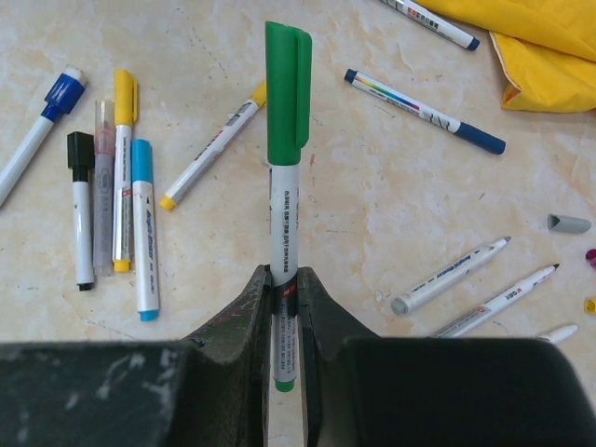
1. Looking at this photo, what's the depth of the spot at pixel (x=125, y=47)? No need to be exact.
27 centimetres
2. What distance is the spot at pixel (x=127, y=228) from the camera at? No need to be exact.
24 centimetres
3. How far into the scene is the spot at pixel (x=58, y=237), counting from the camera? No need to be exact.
24 centimetres
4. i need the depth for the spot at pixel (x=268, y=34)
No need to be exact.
10 centimetres
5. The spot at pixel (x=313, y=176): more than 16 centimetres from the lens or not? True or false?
true
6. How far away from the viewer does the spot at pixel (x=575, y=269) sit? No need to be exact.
30 centimetres
